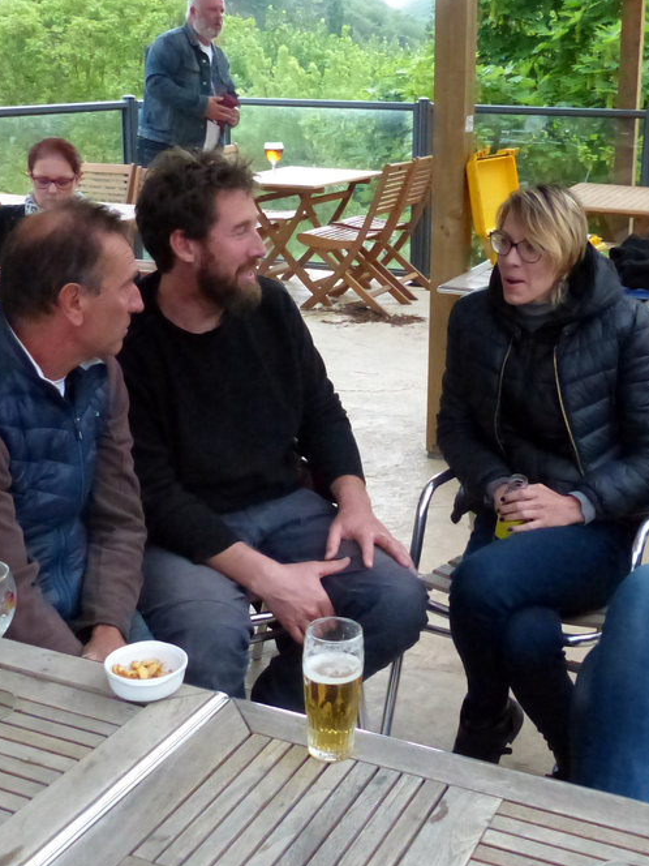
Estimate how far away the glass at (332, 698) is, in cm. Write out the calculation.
Opposite edges: (332, 616), (332, 762)
Actual span ≈ 16.4 cm
Span in the image = 762 - 616 = 146 px
Focal length ≈ 1170 px
Distance = focal length · actual span / span in the image = 1170 · 16.4 / 146 = 131.4 cm
